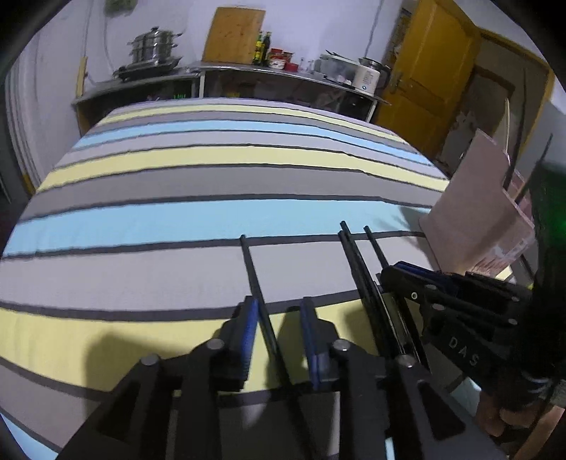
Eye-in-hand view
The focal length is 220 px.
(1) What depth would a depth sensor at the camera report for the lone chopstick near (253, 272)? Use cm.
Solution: 14.1
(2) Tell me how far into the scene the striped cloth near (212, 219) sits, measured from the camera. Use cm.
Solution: 16.2
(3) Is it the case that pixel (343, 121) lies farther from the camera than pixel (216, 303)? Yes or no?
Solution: yes
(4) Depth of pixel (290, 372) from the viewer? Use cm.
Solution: 10.6
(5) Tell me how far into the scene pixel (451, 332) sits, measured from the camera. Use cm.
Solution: 6.9
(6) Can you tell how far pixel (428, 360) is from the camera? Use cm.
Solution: 11.8
